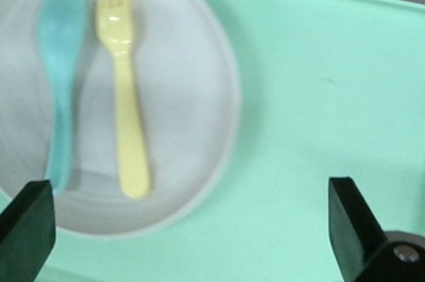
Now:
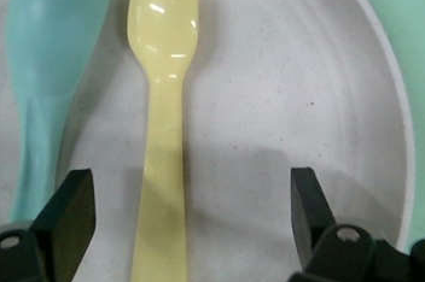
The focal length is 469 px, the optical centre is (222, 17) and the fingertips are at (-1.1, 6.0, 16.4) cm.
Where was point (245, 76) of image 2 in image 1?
[161, 48]
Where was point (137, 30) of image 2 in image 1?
[102, 31]
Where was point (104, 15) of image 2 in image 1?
[84, 26]
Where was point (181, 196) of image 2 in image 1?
[136, 115]
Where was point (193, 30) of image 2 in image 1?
[131, 28]
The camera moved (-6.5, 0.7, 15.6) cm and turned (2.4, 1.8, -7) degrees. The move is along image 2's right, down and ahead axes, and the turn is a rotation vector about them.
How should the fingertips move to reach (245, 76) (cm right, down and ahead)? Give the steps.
Match in image 1: (161, 48)
Lens distortion: small
Without the rotation = (161, 48) rotated by (-2.4, -1.8, 7) degrees = (141, 59)
Disparity in x = 141 - 245 = -104 px
Pixels from centre = 141 - 222 = -81 px
Depth = (focal length * move right - pixels from centre * move ahead) / disparity = (469 * (-6.5) - (-81) * 15.6) / (-104) = (-3048.5 - (-1263.6)) / (-104) = -1784.9 / (-104) = 17.2 cm
Right of the camera = (x - centre x) * depth / focal length = (245 - 222) * 17.2 / 469 = 0.8 cm
Down from the camera = (y - centre y) * depth / focal length = (76 - 17) * 17.2 / 469 = 2.2 cm
From the fingertips = (right, down, depth) - fingertips = (0.8, 2.2, 17.2) - (-1.1, 6.0, 16.4) = (1.9, -3.8, 0.8) cm
Between the fingers? no
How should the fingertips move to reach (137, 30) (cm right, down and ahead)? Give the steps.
Match in image 1: (102, 31)
Lens distortion: small
Without the rotation = (102, 31) rotated by (-2.4, -1.8, 7) degrees = (84, 35)
Disparity in x = 84 - 137 = -53 px
Pixels from centre = 84 - 222 = -138 px
Depth = (focal length * move right - pixels from centre * move ahead) / disparity = (469 * (-6.5) - (-138) * 15.6) / (-53) = (-3048.5 - (-2152.8)) / (-53) = -895.7 / (-53) = 16.9 cm
Right of the camera = (x - centre x) * depth / focal length = (137 - 222) * 16.9 / 469 = -3.1 cm
Down from the camera = (y - centre y) * depth / focal length = (30 - 17) * 16.9 / 469 = 0.5 cm
From the fingertips = (right, down, depth) - fingertips = (-3.1, 0.5, 16.9) - (-1.1, 6.0, 16.4) = (-2.0, -5.5, 0.5) cm
Between the fingers? no
